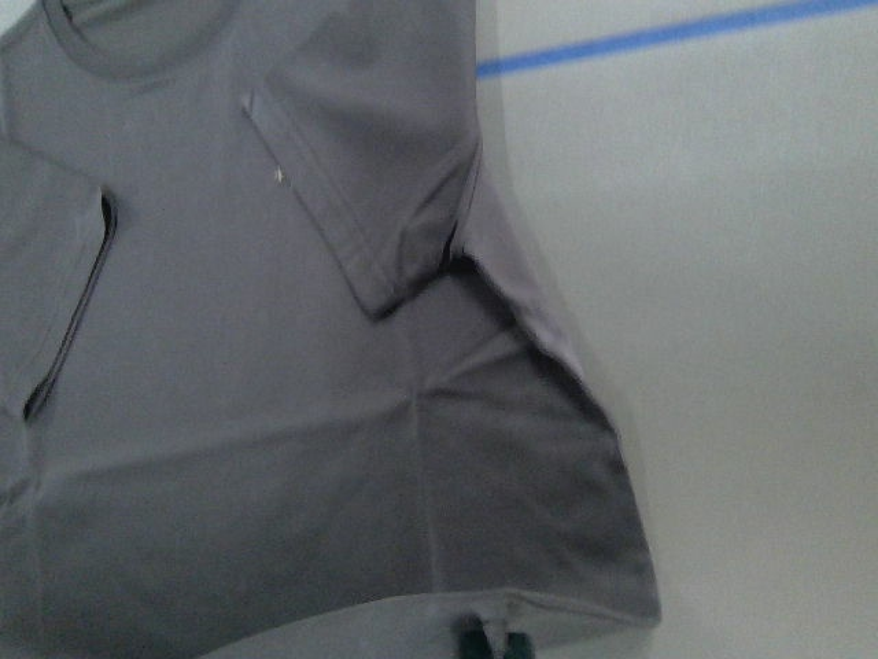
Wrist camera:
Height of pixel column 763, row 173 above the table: 0.000 meters.
